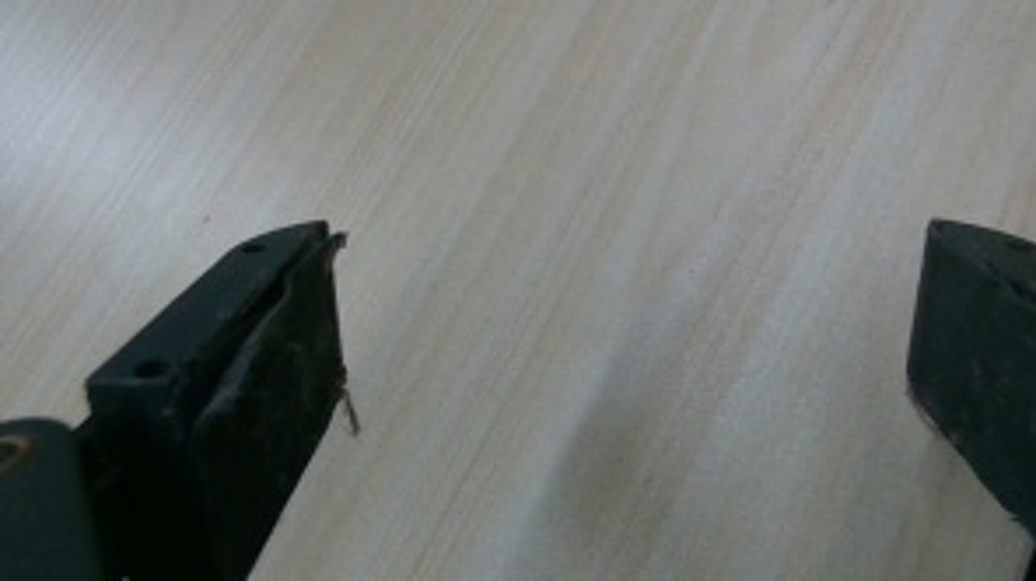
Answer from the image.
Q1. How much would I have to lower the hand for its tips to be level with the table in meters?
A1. The tips are 0.023 meters up.

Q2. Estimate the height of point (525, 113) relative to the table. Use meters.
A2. It's 0.000 meters up.

